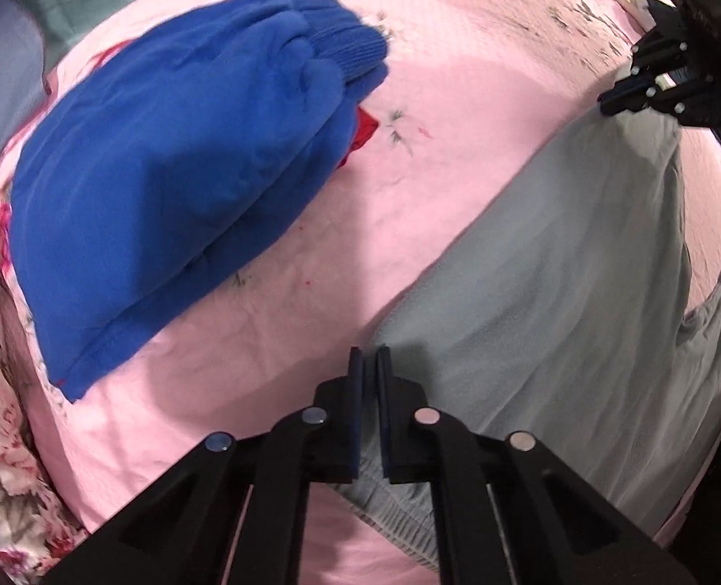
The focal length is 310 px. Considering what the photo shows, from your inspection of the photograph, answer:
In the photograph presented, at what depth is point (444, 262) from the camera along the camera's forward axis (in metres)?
0.145

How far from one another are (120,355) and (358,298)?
123mm

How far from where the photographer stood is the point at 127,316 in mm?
110

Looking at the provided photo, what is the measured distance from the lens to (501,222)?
0.152 meters

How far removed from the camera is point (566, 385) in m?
0.139

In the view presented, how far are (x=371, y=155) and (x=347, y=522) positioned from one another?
0.192 meters

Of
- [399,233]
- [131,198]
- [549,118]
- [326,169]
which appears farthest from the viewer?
[549,118]

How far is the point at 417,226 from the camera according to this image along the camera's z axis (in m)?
0.152

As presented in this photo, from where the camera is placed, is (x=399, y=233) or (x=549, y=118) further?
(x=549, y=118)

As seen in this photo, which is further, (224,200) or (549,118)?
(549,118)

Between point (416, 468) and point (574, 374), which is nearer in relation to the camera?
point (416, 468)

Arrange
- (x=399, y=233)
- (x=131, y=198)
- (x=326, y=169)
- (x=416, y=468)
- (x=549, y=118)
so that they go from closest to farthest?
(x=416, y=468), (x=131, y=198), (x=326, y=169), (x=399, y=233), (x=549, y=118)

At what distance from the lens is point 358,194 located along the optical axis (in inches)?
6.02

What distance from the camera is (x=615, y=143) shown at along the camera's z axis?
17.4 cm

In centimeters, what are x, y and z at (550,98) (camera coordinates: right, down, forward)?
(15.8, -16.0, 18.4)

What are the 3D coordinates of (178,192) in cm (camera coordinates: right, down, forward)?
(-7.0, -3.7, 9.9)

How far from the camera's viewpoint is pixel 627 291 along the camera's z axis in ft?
0.478

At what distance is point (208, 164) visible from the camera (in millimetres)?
100

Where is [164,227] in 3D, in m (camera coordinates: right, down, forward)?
(-0.076, -0.024, 0.101)

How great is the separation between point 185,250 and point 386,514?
14.9cm

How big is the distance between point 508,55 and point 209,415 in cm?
34.1

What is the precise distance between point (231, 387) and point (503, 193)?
6.92 inches

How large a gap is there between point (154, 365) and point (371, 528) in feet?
0.440
